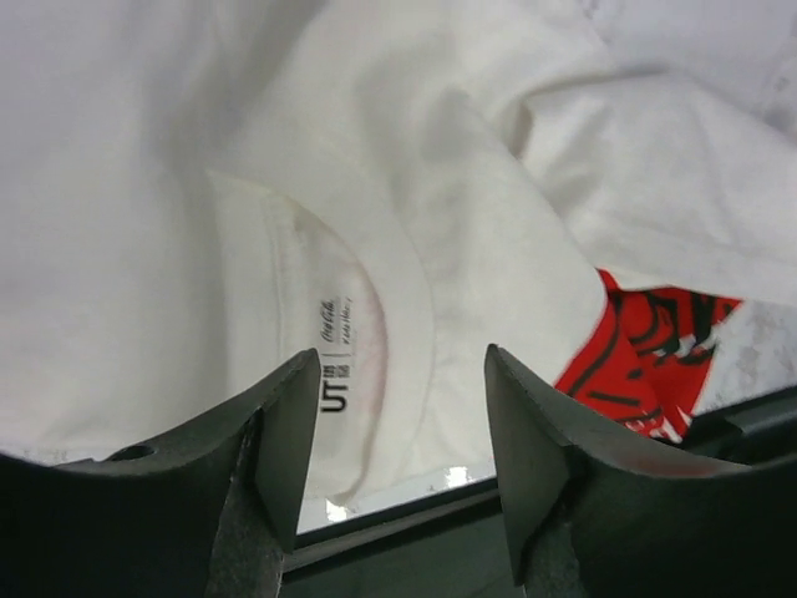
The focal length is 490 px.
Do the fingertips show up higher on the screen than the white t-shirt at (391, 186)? no
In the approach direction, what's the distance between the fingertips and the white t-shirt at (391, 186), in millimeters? approximately 90 mm
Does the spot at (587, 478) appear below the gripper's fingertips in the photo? yes
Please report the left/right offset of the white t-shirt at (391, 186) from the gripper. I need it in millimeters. 4 mm to the left
